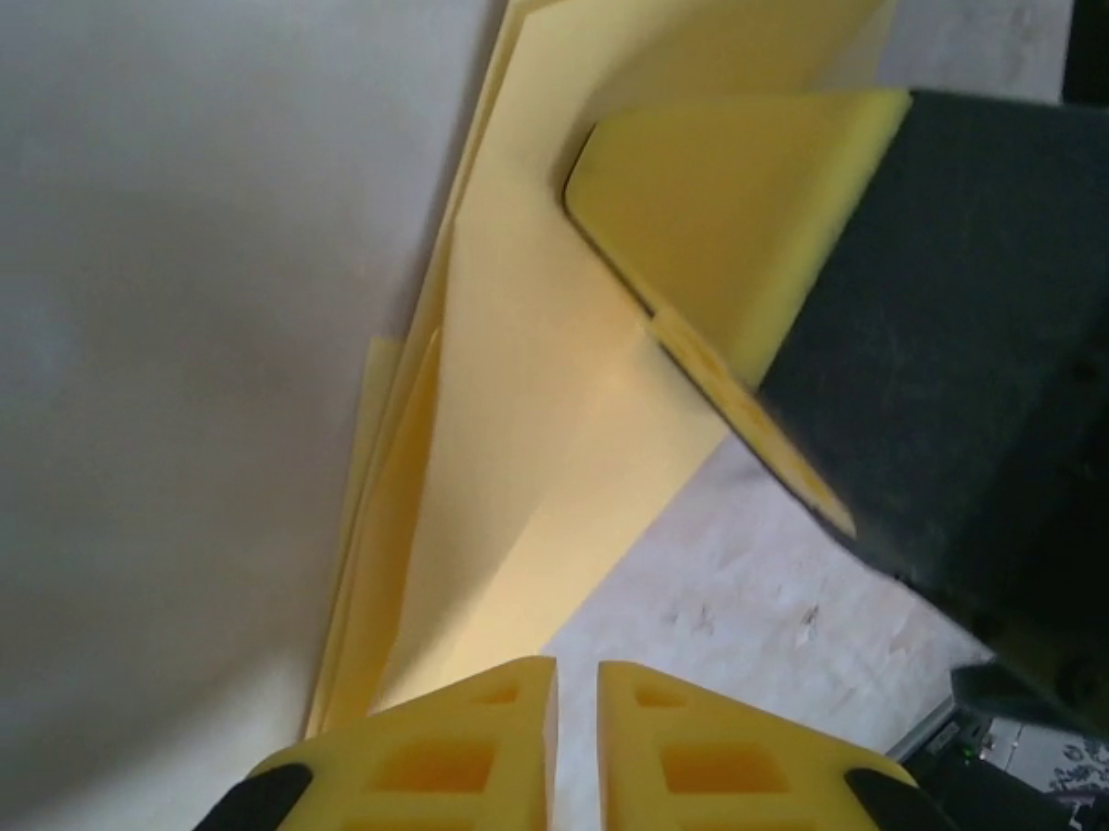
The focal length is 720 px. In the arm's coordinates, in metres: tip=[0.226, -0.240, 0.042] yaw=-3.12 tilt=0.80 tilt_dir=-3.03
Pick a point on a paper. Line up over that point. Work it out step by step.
Paper: at (533, 442)
Going straight down, the gripper lands at: (451, 602)
Gap right in the picture ~ 0.016 m
Gap up in the picture ~ 0.023 m
Picture right, in the arm's axes = (cos(yaw), sin(yaw)) = (cos(-3.12), sin(-3.12)) = (-1.000, -0.022)
Picture up, in the arm's axes = (-sin(yaw), cos(yaw)) = (0.022, -1.000)
Move = gap right * picture right + gap up * picture up = 0.016 * (-1.000, -0.022) + 0.023 * (0.022, -1.000) = (-0.015, -0.023) m
New position = tip + move = (0.226, -0.240) + (-0.015, -0.023) = (0.211, -0.263) m
Length of the move = sqrt((-0.015)**2 + (-0.023)**2) = 0.027 m
Lined up before the move (within 0.02 m)? 0.027 >= 0.02, so no
